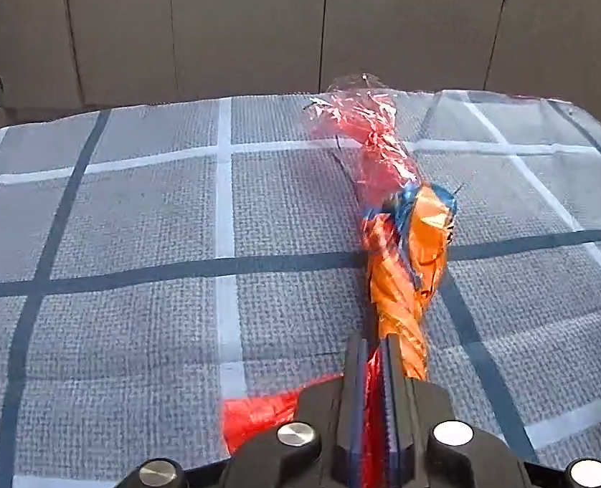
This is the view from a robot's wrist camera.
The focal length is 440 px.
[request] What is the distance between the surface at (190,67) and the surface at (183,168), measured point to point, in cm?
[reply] 102.0 cm
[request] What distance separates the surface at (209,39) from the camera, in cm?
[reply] 108.9 cm
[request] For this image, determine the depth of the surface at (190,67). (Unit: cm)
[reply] 115.4 cm
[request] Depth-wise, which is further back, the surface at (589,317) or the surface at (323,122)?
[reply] The surface at (323,122)
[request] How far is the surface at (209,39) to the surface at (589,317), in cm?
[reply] 114.7 cm
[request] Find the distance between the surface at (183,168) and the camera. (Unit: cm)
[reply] 27.1 cm
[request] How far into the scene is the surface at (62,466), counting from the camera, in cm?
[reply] 13.6 cm
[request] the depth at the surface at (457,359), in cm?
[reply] 17.4 cm
